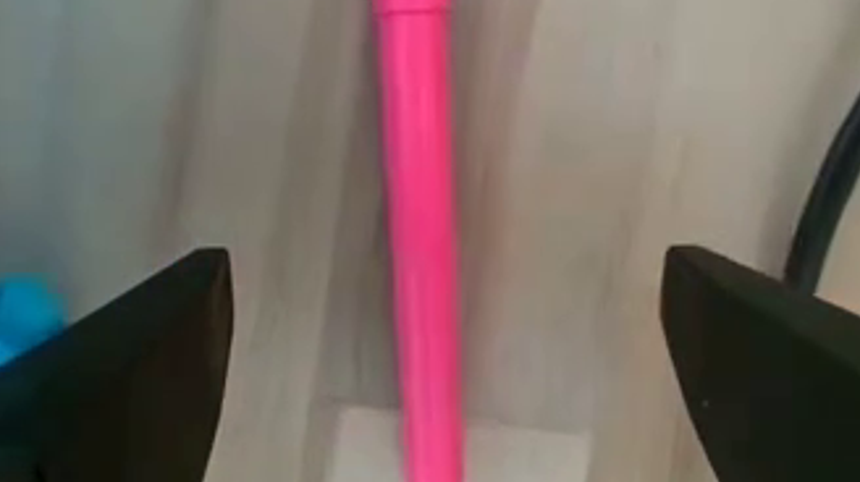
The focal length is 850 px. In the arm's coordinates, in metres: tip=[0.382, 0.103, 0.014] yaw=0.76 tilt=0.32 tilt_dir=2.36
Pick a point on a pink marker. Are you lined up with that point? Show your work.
Pink marker: at (412, 163)
Going straight down, the gripper lands at: (448, 268)
Offset right in the image ≈ -0.005 m
Offset up in the image ≈ 0.015 m
Image right, in the arm's axes = (cos(yaw), sin(yaw)) = (cos(0.76), sin(0.76)) = (0.725, 0.689)
Image up, in the arm's axes = (-sin(yaw), cos(yaw)) = (-0.689, 0.725)
Move = offset right · image right + offset up · image up = -0.005 · (0.725, 0.689) + 0.015 · (-0.689, 0.725) = (-0.014, 0.007) m
Target = tip + move = (0.382, 0.103) + (-0.014, 0.007) = (0.368, 0.110) m
Distance to move = √((-0.014)² + 0.007²) = 0.016 m
Lined up (within 0.02 m)? 0.016 < 0.02, so yes
